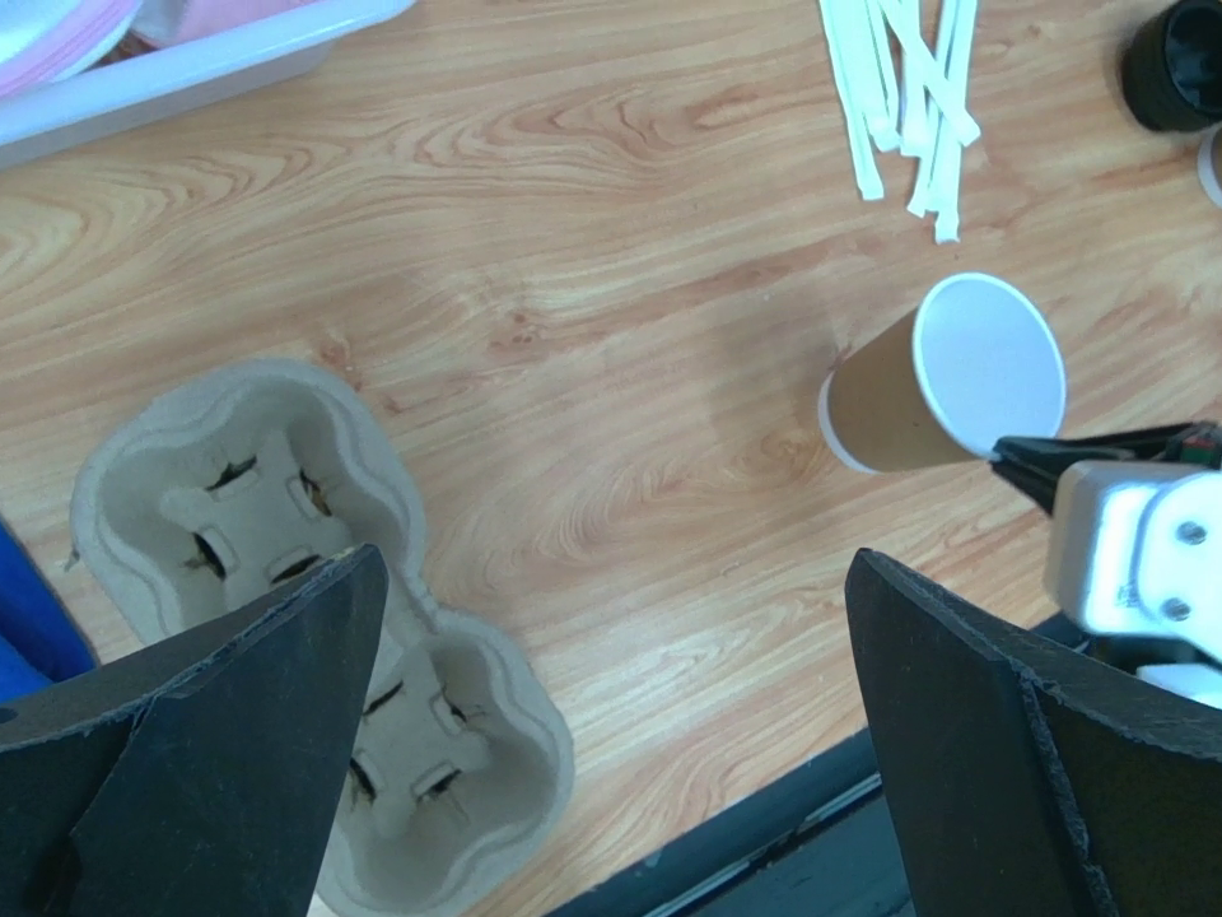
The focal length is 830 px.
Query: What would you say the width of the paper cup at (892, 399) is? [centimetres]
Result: about 6.9 centimetres
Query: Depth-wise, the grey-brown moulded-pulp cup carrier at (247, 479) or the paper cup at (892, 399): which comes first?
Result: the grey-brown moulded-pulp cup carrier
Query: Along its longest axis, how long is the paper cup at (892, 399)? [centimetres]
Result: about 11.7 centimetres
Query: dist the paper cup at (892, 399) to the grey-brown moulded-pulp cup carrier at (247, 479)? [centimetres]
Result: about 28.0 centimetres
